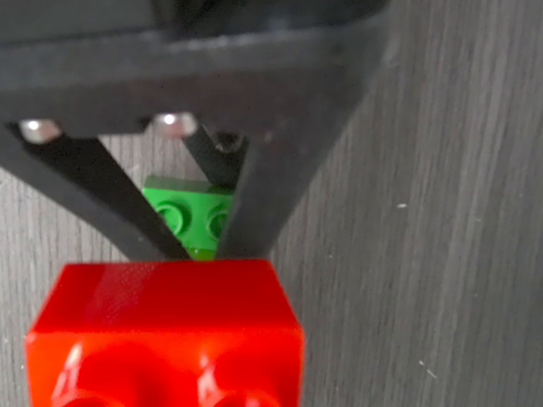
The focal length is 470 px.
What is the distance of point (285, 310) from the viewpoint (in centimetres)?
6.4

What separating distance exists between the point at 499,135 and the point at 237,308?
13.7 cm

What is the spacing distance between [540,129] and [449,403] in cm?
9.5

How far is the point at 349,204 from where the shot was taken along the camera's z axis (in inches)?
6.49

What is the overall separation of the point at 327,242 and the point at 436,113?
0.171ft

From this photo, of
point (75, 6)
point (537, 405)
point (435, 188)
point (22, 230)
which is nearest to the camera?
point (75, 6)

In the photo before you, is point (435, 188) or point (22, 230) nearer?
point (22, 230)

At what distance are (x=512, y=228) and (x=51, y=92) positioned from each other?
164mm

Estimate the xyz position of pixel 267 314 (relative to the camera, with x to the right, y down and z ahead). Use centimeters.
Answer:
(-0.1, 1.4, 6.2)

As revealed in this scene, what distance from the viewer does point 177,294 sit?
65mm

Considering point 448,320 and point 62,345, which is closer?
point 62,345

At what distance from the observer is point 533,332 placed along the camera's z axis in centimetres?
18.8

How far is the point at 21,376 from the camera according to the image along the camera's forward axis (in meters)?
0.15

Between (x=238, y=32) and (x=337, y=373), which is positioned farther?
(x=337, y=373)

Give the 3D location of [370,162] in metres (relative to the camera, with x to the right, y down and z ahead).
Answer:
(0.031, -0.013, 0.164)

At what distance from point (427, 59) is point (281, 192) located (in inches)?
4.16

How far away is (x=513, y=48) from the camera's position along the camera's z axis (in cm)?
16.6

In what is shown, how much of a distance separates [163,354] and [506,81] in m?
0.15

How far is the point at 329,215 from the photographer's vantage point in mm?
164

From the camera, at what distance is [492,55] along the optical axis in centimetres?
16.5

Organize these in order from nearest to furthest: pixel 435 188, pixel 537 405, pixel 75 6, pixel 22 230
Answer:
pixel 75 6, pixel 22 230, pixel 435 188, pixel 537 405

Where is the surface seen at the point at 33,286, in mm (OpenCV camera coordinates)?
(-82, 26, 149)

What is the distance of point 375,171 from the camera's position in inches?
6.48
